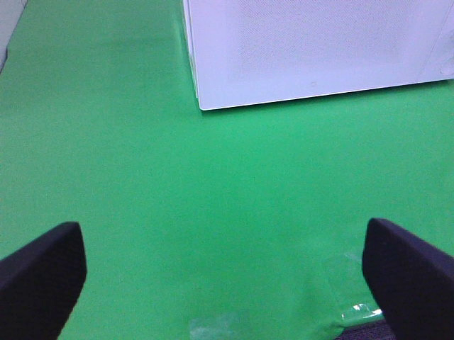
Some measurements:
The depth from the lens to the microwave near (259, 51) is 18.6 inches.
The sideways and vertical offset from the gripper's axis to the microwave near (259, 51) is 2.0 inches to the right and 1.4 inches up.
